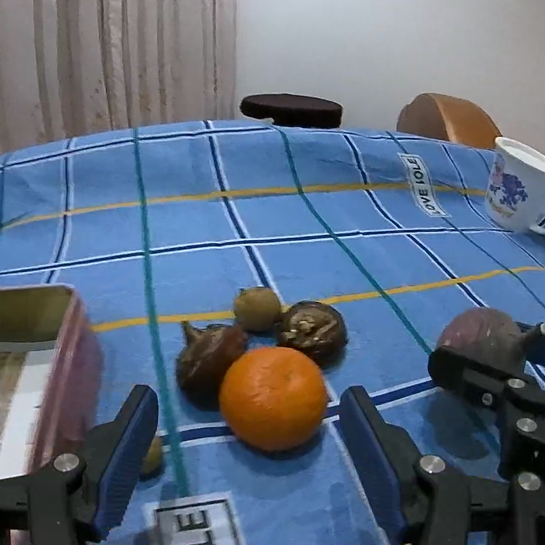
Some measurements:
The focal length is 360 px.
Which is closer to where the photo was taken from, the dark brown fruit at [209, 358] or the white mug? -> The dark brown fruit.
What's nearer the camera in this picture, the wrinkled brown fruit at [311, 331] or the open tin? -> The open tin.
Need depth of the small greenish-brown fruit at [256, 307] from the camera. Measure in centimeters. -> 20.2 cm.
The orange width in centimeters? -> 4.6 cm.
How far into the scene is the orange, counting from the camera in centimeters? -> 13.9 cm.
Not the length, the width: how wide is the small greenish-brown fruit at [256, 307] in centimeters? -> 2.8 cm.
